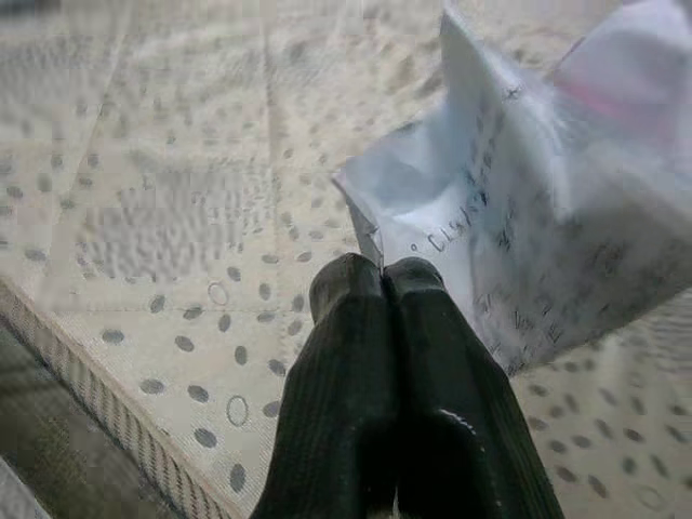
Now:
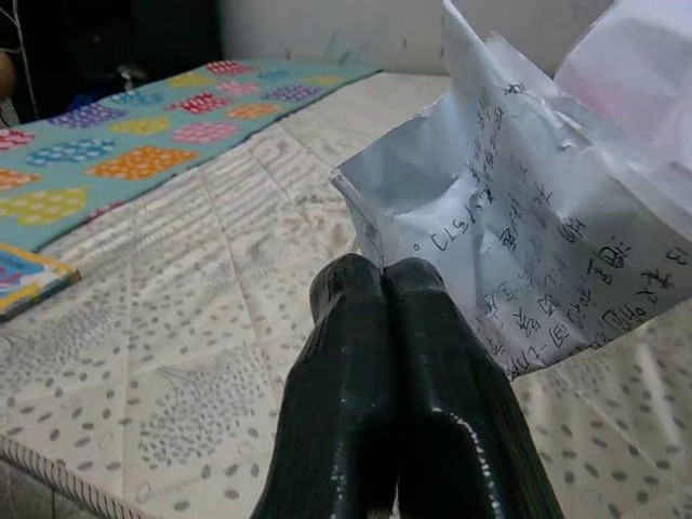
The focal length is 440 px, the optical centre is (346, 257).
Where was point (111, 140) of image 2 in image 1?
out of view
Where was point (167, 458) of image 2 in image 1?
[110, 270]
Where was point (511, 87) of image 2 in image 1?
moved
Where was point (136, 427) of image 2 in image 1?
[79, 216]
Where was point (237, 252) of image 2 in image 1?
[272, 48]
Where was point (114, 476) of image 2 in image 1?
[33, 268]
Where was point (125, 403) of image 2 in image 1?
[75, 182]
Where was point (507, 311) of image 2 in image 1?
moved
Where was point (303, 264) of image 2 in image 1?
[352, 90]
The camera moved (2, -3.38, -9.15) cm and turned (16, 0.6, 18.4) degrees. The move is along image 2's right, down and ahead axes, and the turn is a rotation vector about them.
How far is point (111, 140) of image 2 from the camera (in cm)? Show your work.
Match in image 1: out of view, so can't triangulate
Estimated depth: about 82.7 cm
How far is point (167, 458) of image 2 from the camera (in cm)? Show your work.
Match in image 1: (110, 270)
Lens distortion: small
Corrected for the turn = (110, 270) rotated by (-16, -0.6, -18.4) degrees = (124, 479)
Parallax in x = 124 - 167 = -43 px
Pixels from centre = 124 - 346 = -222 px
Depth = (focal length * move right - pixels from centre * move ahead) / parallax = (440 * 2 - (-222) * (-9.15)) / (-43) = (880 - 2031.3) / (-43) = -1151.3 / (-43) = 26.8 cm
